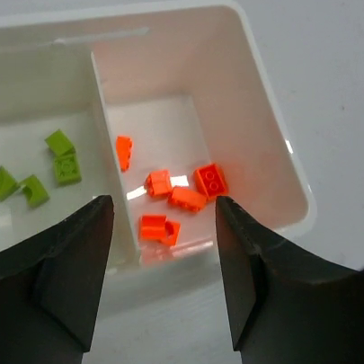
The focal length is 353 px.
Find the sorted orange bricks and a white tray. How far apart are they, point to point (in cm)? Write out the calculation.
Sorted orange bricks: pixel (209, 180), depth ≈ 25.4 cm
White tray: pixel (275, 138), depth ≈ 19.1 cm
Gap in the image plane ≈ 4.0 cm
Depth gap = 25.4 - 19.1 = 6.3 cm
Total distance = √(gap in the image plane² + depth gap²) = √(4.0² + 6.3²) = 7.5 cm
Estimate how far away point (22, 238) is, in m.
0.230
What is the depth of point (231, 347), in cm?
23.9
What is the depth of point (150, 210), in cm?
25.2
